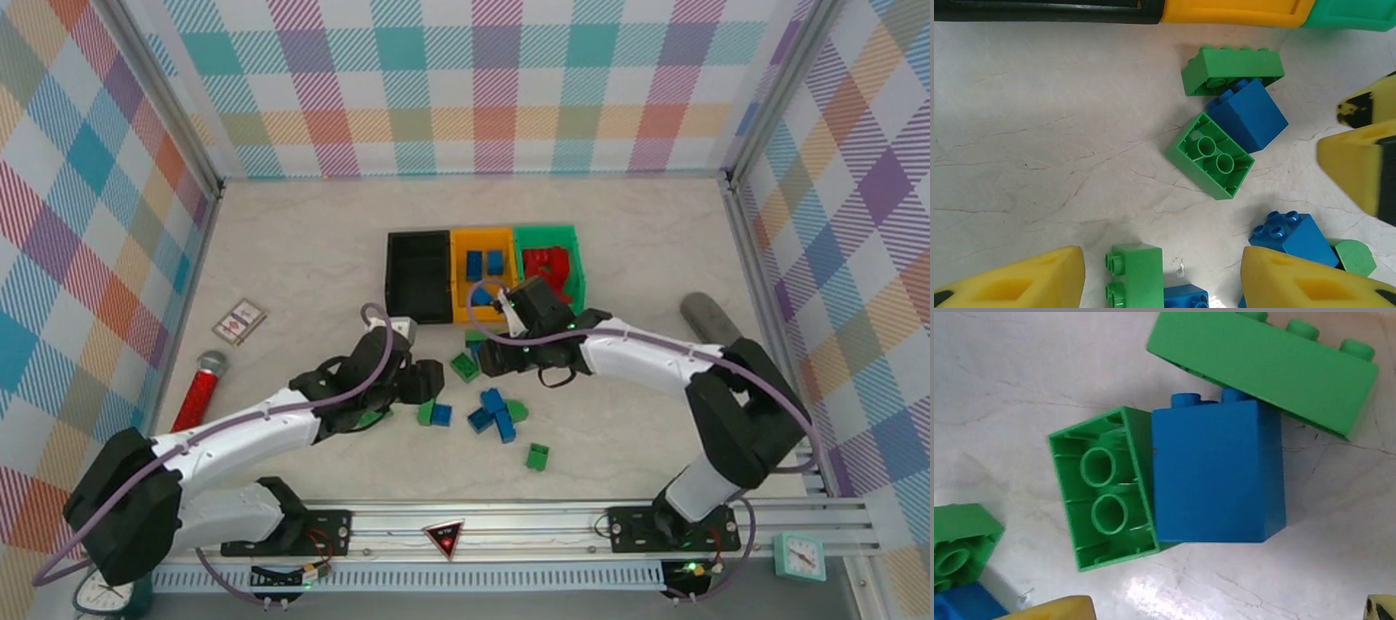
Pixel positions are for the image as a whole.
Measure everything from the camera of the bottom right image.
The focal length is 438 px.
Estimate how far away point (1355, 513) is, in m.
0.138
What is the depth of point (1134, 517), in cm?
14.3
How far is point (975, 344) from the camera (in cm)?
19.2
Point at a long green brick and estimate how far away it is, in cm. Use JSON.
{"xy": [1262, 369], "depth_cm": 11.7}
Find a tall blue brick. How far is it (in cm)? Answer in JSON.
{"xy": [1218, 472], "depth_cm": 12.0}
